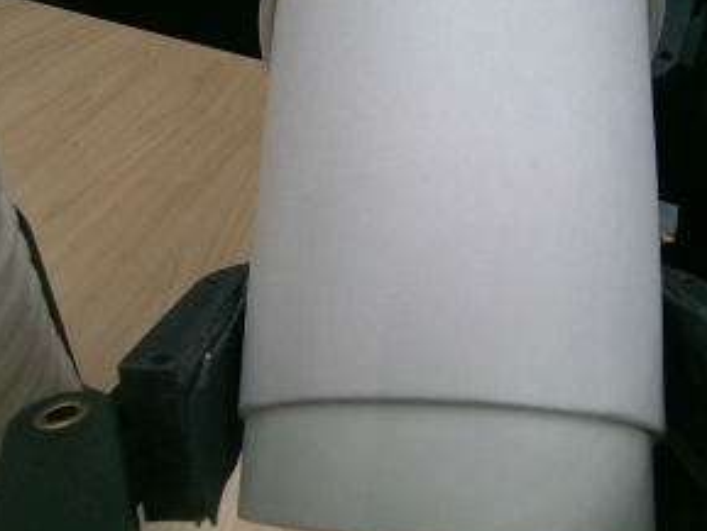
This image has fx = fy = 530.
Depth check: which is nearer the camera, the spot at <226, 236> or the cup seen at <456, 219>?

The cup seen at <456, 219>

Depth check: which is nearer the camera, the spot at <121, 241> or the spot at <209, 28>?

The spot at <121, 241>

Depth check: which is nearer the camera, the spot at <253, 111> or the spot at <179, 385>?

The spot at <179, 385>

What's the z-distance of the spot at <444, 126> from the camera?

6.1 centimeters

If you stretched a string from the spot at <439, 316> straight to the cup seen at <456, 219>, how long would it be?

1.1 centimeters

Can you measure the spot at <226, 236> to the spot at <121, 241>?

6.3 centimeters

